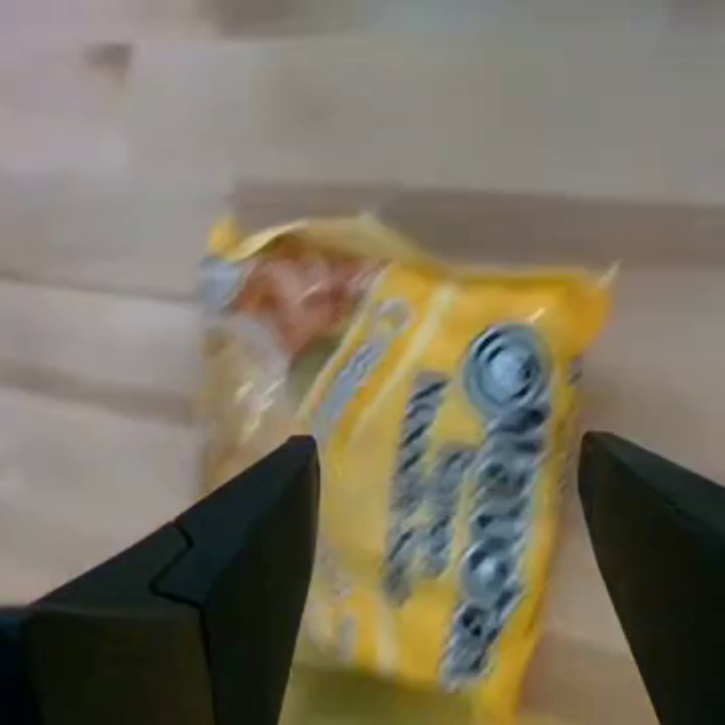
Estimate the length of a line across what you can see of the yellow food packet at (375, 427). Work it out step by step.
Physical span ≈ 11.8 cm
Endpoints: (325, 654), (416, 249)
Span in the image = √((416 − 325)² + (654 − 249)²) = 415 px
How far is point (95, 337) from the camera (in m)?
0.245
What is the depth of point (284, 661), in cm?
8.5
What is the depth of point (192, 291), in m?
0.229
